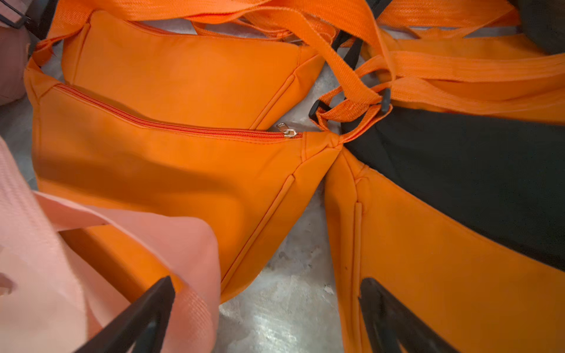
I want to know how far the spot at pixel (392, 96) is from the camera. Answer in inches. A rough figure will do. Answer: 6 inches
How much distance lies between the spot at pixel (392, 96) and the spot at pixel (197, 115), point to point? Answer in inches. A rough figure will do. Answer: 7 inches
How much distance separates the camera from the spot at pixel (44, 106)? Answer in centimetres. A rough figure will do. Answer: 21 centimetres
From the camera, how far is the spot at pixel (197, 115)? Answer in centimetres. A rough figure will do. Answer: 20 centimetres
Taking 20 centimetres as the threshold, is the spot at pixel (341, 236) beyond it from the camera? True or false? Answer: false
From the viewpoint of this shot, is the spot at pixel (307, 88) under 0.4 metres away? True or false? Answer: true
